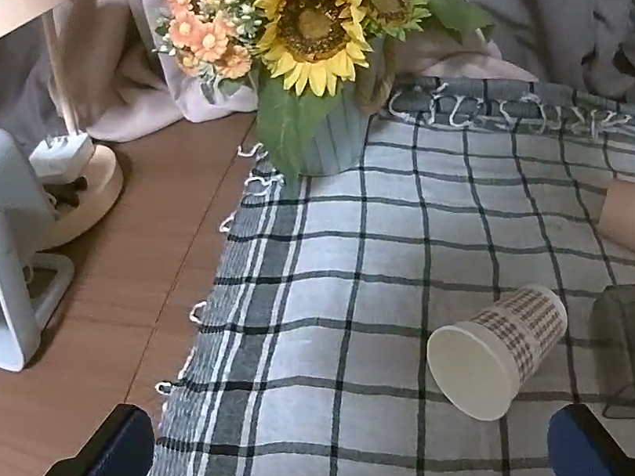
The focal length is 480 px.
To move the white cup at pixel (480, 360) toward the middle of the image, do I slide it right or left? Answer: left
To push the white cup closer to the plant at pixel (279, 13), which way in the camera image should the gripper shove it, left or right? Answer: left
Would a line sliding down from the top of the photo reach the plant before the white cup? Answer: yes
